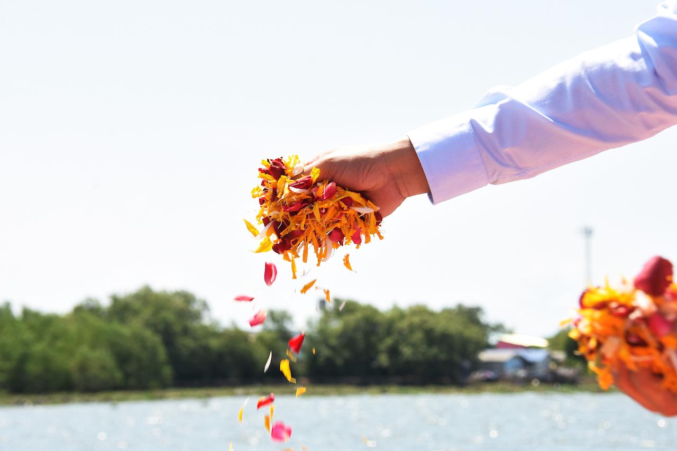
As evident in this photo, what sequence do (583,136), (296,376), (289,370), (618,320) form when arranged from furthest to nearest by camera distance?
1. (296,376)
2. (289,370)
3. (583,136)
4. (618,320)

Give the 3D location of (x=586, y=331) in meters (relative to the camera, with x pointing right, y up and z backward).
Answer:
(0.42, -0.18, -1.53)

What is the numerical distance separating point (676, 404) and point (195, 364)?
76.4 m

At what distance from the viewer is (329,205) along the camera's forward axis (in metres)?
2.18

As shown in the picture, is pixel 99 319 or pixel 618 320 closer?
pixel 618 320

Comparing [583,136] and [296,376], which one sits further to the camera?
[296,376]

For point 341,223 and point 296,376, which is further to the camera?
point 296,376

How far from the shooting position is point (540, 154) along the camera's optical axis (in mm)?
2041

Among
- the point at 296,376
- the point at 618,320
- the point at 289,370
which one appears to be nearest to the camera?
the point at 618,320

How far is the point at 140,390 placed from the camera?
229 feet

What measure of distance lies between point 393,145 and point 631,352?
84 centimetres

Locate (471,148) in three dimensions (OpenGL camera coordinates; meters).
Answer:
(0.30, 0.18, -2.06)

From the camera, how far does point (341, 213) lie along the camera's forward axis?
2.21m

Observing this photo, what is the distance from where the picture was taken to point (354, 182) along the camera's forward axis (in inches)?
84.8

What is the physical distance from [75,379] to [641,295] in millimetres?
67148

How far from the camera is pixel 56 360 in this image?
62.6 metres

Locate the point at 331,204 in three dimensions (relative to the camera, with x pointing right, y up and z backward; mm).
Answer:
(-17, 51, -2172)

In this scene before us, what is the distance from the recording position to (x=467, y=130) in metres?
2.05

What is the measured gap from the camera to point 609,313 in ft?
4.92

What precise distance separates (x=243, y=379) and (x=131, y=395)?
42.6ft

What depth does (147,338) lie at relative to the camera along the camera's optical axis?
71.1m

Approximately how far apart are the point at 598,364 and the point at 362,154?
813mm

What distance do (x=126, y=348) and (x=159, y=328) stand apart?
1076 cm
